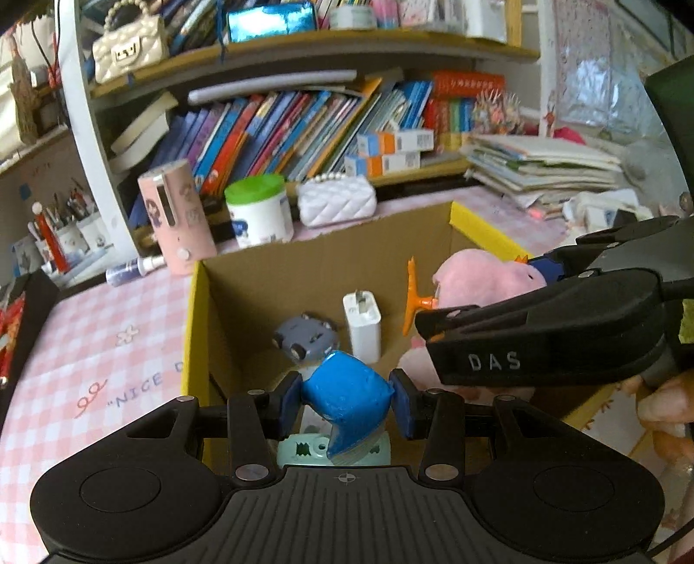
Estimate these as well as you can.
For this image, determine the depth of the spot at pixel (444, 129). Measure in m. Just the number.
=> 0.675
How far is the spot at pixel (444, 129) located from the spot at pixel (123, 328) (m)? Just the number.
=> 0.764
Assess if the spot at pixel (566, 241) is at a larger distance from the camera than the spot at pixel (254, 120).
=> No.
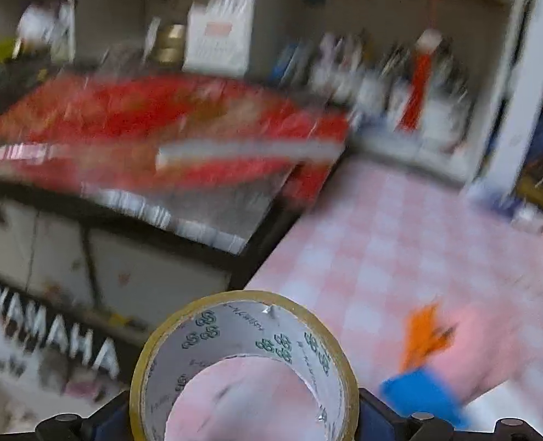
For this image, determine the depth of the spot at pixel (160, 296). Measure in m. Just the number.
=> 1.009
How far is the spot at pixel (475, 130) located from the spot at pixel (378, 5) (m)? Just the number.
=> 0.323
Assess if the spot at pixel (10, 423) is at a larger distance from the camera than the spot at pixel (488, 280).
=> Yes.
